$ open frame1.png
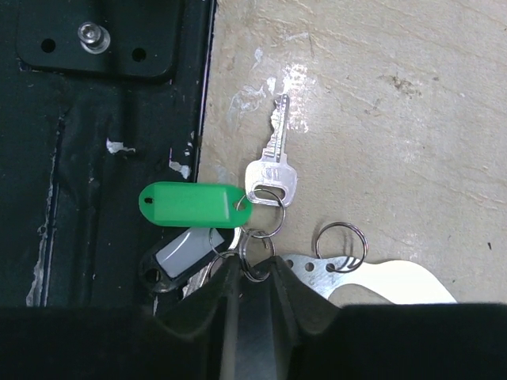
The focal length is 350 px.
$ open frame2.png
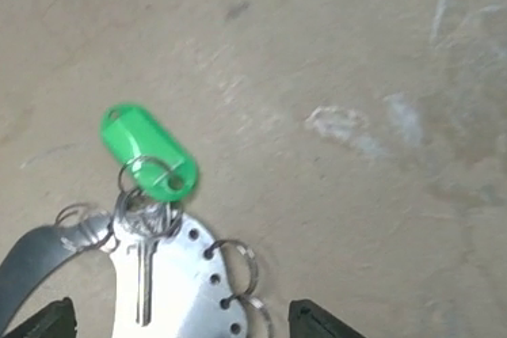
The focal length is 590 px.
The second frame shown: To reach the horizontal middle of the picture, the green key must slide right.
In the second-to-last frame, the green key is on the left.
